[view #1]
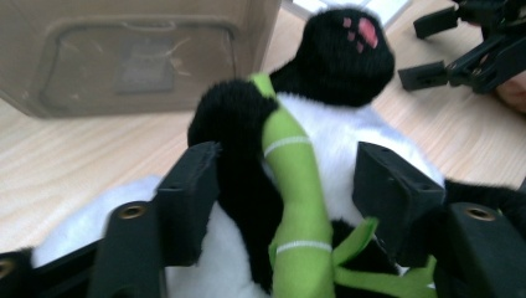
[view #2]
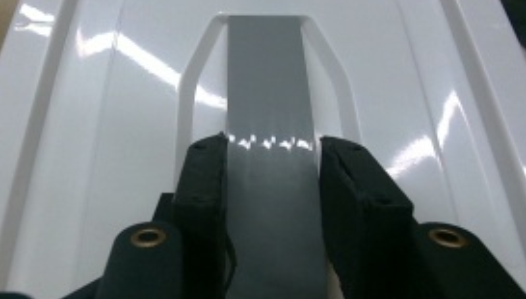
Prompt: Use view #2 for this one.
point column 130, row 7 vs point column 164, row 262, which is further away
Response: point column 130, row 7

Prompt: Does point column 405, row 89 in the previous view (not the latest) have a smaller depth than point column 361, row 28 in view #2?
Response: no

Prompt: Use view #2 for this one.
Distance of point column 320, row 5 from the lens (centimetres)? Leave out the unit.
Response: 20.4

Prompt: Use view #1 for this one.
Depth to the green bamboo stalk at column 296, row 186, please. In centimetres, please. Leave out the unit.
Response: 8.9

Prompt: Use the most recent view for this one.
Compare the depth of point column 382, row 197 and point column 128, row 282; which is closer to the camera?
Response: point column 128, row 282

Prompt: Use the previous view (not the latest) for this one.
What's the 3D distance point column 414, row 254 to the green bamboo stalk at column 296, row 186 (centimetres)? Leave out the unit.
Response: 3.8

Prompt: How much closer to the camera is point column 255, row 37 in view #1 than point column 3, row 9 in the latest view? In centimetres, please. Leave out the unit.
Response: 15.2

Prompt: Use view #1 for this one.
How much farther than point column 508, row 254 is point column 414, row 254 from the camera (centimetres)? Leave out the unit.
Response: 2.1

